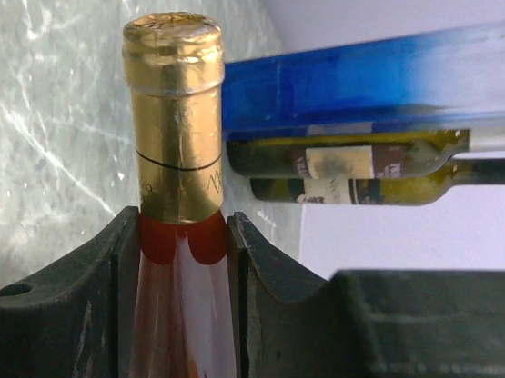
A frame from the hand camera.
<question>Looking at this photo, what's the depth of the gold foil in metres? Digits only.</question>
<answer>0.099</answer>
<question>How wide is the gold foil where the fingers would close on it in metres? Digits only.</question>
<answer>0.025</answer>
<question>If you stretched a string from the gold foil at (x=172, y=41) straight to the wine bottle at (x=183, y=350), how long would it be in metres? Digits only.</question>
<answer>0.095</answer>
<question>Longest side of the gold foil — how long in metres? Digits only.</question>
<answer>0.064</answer>
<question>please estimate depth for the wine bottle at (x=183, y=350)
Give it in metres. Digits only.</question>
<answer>0.128</answer>
